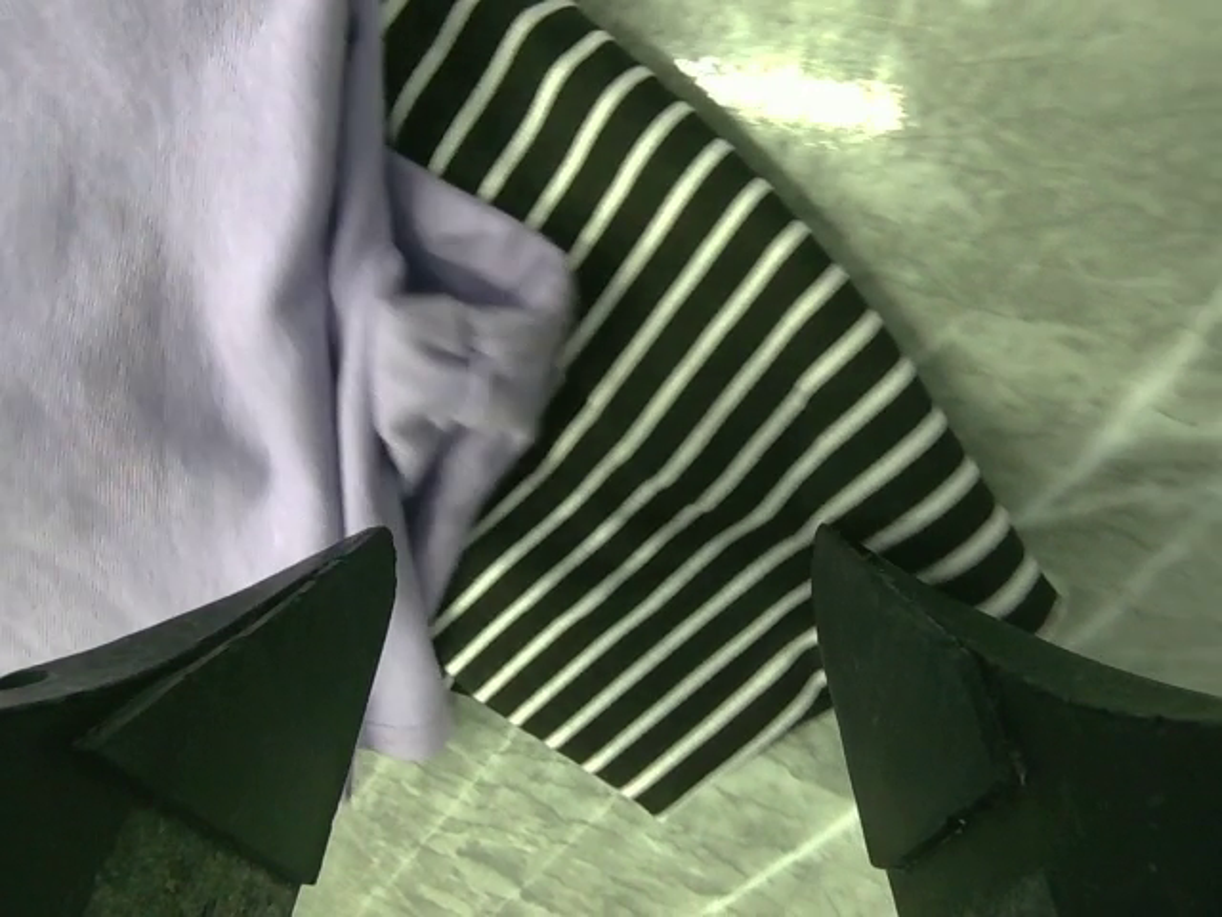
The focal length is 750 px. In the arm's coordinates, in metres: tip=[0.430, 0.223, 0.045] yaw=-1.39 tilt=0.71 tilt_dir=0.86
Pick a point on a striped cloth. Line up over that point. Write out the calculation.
Striped cloth: pixel (745, 421)
Spot straight below the gripper: (635, 520)
Error right in the image ~ 0.023 m
Error up in the image ~ 0.025 m
Image right, in the arm's axes = (cos(yaw), sin(yaw)) = (cos(-1.39), sin(-1.39)) = (0.180, -0.984)
Image up, in the arm's axes = (-sin(yaw), cos(yaw)) = (0.984, 0.180)
Move = error right * image right + error up * image up = 0.023 * (0.180, -0.984) + 0.025 * (0.984, 0.180) = (0.029, -0.018) m
New position = tip + move = (0.430, 0.223) + (0.029, -0.018) = (0.459, 0.205) m
Length of the move = sqrt(0.029**2 + (-0.018)**2) = 0.034 m
Already lined up (within 0.02 m)? 0.034 >= 0.02, so no
